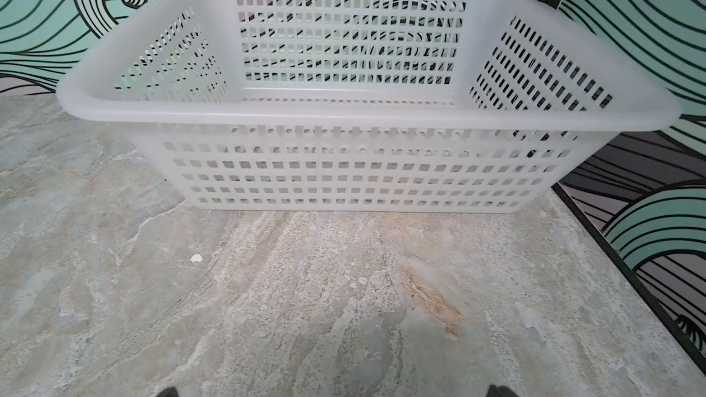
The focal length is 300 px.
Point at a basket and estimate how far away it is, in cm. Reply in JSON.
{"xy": [307, 94], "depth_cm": 36.7}
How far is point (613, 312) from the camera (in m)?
0.206
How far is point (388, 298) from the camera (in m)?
0.207
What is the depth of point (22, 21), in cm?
35.0
